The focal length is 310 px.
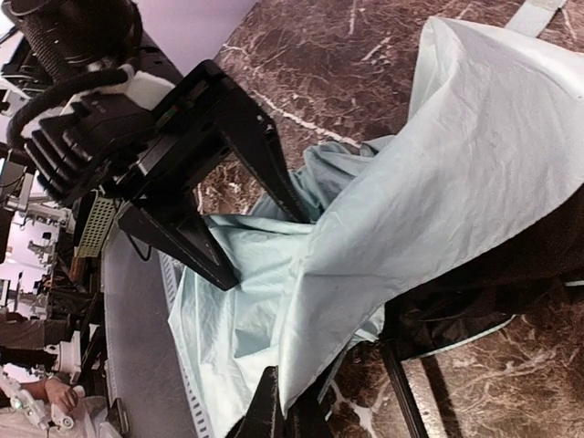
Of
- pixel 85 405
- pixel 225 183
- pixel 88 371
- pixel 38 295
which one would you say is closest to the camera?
pixel 225 183

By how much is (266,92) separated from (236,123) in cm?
28.8

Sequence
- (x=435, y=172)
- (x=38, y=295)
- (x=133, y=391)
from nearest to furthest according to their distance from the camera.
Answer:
(x=435, y=172) < (x=133, y=391) < (x=38, y=295)

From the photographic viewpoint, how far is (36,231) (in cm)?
298.0

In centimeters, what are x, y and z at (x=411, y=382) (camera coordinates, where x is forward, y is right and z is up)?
(18.0, 8.6, -11.0)

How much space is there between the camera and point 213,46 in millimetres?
611

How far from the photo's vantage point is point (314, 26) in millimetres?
370

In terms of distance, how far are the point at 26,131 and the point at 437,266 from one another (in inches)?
6.59

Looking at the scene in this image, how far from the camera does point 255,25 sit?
51.1 centimetres

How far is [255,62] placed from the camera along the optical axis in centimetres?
46.0

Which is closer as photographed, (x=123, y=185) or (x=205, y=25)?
(x=123, y=185)

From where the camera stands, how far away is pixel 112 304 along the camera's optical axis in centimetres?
67.8

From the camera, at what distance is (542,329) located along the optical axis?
13.0 cm

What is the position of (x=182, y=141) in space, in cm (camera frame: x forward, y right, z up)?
(15.3, -5.2, 4.0)

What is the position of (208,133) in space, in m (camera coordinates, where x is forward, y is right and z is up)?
(0.160, -0.040, 0.046)

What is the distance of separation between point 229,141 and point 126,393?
23.92 inches

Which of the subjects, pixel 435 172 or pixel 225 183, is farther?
pixel 225 183

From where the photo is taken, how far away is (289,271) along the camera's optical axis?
15.2 centimetres

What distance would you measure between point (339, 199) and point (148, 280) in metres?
0.49

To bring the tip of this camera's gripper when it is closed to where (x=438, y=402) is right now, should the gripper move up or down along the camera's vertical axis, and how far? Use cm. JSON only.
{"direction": "down", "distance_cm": 6.6}

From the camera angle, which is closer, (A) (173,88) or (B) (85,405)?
(A) (173,88)

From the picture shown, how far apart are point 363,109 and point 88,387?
1084mm

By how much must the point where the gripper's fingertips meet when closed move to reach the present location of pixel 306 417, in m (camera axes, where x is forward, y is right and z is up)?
(-0.029, 0.005, 0.005)

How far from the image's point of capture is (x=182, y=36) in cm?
57.9

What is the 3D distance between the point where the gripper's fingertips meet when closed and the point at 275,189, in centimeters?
9.3

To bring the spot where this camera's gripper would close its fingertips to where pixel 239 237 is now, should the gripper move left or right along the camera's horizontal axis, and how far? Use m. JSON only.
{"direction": "left", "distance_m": 0.026}

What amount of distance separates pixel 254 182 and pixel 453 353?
279 mm
